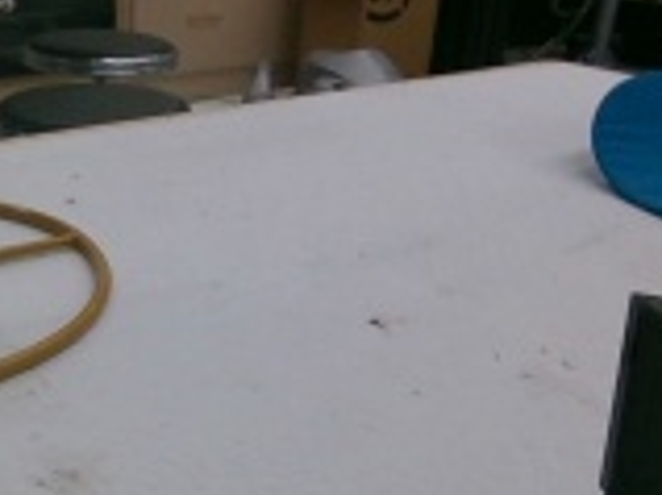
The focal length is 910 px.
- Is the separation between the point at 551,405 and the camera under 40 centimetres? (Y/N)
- Y
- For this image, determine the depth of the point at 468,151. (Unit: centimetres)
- 51.2 centimetres
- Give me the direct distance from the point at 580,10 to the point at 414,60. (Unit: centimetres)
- 88.3 centimetres
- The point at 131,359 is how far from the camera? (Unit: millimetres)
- 264 millimetres
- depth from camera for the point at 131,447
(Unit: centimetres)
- 22.4 centimetres
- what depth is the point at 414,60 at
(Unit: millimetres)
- 3379 millimetres
